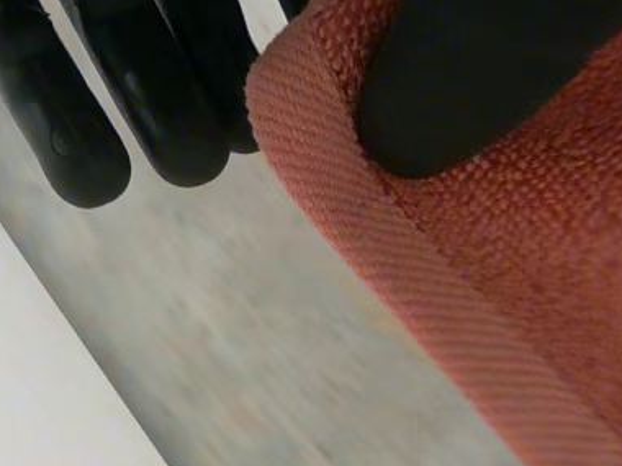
The camera is separated from the spot at pixel <17, 452> by 18 in.
The z-distance from the camera to the spot at pixel <82, 439> is 21 in.
Relative to the camera, the spot at pixel <171, 198> sits at a depth of 25 in.
The camera's distance to the spot at pixel <313, 264> comes out to 22 in.
Comparing the spot at pixel <103, 255> and the spot at pixel <464, 419>, the more distant object is the spot at pixel <103, 255>.
The distance separating the spot at pixel <82, 439> and the spot at pixel <464, 419> is roughly 12 in.
